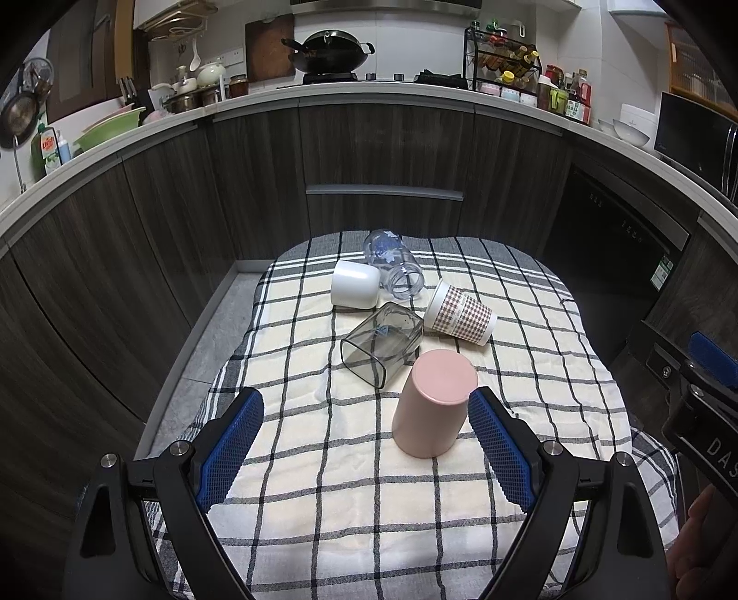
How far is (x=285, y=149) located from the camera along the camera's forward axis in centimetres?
88.1

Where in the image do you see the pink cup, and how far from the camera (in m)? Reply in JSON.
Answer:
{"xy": [434, 402], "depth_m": 0.210}

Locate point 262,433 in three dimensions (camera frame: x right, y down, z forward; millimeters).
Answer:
(-119, 138, 290)

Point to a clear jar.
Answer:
[395, 266]

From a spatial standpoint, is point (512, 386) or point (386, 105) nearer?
point (512, 386)

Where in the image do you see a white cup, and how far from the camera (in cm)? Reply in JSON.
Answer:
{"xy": [355, 284], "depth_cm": 39.7}

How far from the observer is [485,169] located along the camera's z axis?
2.870 feet

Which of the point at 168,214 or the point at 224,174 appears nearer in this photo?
the point at 168,214

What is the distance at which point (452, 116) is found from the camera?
2.473ft

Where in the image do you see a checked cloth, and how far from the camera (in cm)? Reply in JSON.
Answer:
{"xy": [323, 462], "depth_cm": 26.9}

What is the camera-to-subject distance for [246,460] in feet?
0.865

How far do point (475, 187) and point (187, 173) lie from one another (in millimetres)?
1055

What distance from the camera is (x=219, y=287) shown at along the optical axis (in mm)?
1130

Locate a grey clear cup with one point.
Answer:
(383, 344)

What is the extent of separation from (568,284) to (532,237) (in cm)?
27.6

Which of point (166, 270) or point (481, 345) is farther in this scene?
point (166, 270)

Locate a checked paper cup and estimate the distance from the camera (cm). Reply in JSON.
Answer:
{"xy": [461, 314], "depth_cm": 35.7}

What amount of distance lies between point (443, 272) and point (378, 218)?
2.094ft

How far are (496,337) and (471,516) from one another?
26.2 centimetres

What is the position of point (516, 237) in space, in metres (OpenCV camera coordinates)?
(0.639, -0.317, 1.052)

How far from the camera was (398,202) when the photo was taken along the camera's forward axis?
101.2 centimetres

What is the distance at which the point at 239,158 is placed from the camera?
2.944ft

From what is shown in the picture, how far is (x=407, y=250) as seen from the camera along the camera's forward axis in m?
0.438
